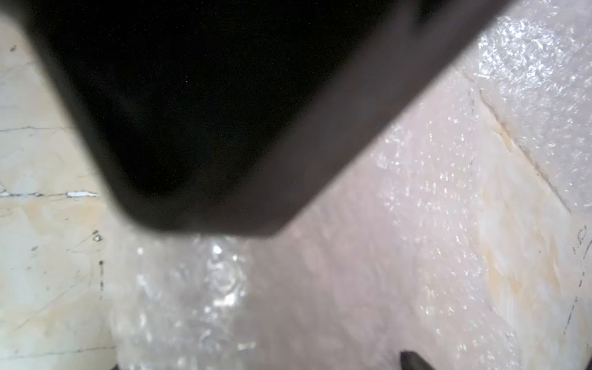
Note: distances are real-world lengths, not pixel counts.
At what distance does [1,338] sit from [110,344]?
1.34 inches

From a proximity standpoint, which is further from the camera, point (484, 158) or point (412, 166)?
point (484, 158)

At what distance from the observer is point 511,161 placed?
0.900ft

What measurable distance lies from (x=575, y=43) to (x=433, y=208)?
0.146 metres

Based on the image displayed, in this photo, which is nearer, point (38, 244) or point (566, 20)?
point (38, 244)

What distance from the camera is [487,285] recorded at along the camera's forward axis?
0.228 m

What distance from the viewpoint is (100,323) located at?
4.08 inches

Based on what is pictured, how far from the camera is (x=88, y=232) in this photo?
108 mm

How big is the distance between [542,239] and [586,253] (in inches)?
3.18

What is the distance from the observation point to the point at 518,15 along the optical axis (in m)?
0.229

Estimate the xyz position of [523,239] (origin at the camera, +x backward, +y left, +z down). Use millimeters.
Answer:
(-263, -186, 44)

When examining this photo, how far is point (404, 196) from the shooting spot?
20.0 centimetres

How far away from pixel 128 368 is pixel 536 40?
0.987 feet

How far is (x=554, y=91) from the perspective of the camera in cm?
24.5

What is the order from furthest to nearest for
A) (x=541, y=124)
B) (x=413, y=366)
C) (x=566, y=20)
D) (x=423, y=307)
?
(x=541, y=124) → (x=566, y=20) → (x=423, y=307) → (x=413, y=366)

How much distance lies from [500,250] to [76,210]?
281 mm

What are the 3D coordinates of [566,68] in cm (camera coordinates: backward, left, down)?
(-24.0, -19.0, -7.5)

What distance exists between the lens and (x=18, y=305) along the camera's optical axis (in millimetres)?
92

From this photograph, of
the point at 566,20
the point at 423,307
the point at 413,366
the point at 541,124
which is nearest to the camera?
the point at 413,366

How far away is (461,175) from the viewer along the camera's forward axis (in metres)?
0.235

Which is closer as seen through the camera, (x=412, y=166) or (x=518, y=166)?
(x=412, y=166)

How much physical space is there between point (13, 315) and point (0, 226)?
0.029 metres

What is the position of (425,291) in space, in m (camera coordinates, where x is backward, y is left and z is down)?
(-0.195, -0.082, 0.064)
